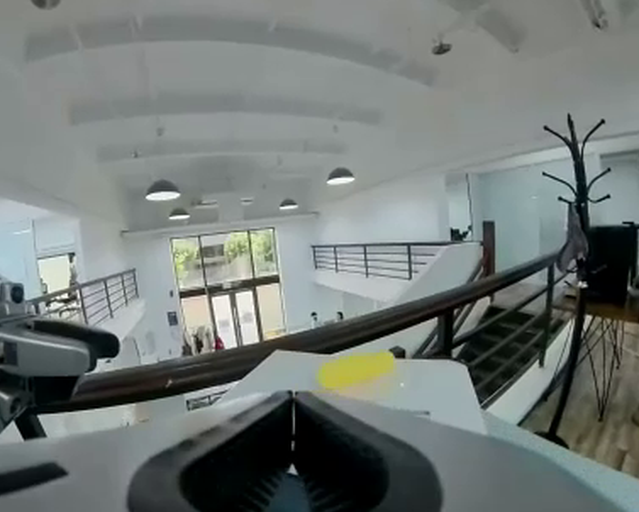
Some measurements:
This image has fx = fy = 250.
Q1. How far back from the lens is the point at (204, 334)?
1: 7.05 meters
2: 11.61 meters
3: 19.10 meters
4: 31.44 meters
A1. 1

Q2. depth check: the point at (165, 283) vs the point at (77, 177), which is farther
1: the point at (77, 177)
2: the point at (165, 283)
A2. 2

Q3. Please report the distance between the lens and the point at (438, 75).
1: 0.78 meters
2: 1.28 meters
3: 2.09 meters
4: 3.42 meters
A3. 4

Q4. At what distance from the camera does the point at (177, 363) appear?
1: 0.54 meters
2: 0.26 meters
A4. 1

